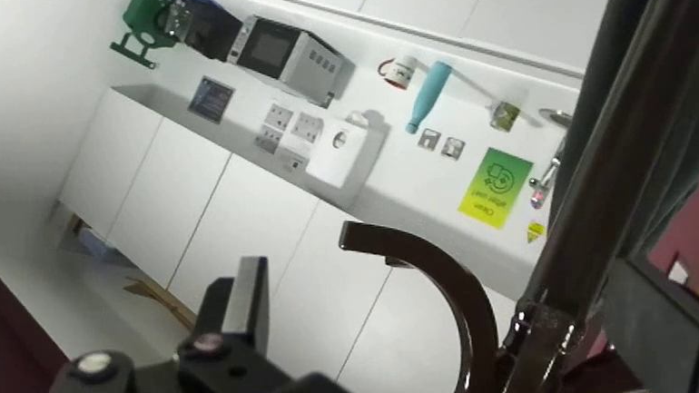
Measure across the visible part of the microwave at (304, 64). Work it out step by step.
Real span: about 54.0 cm
Edge pixels: (239, 33), (342, 83)
Span in pixels = sqrt((342 - 239)^2 + (83 - 33)^2) = 114 px
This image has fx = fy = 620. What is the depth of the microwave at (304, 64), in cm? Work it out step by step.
Depth = focal length * real span / span in pixels = 620 * 54.0 / 114 = 293.7 cm
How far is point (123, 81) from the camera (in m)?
3.669
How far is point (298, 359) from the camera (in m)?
2.456
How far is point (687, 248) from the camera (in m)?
2.028
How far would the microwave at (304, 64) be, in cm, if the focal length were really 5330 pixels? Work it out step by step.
Depth = focal length * real span / span in pixels = 5330 * 54.0 / 114 = 2524.7 cm
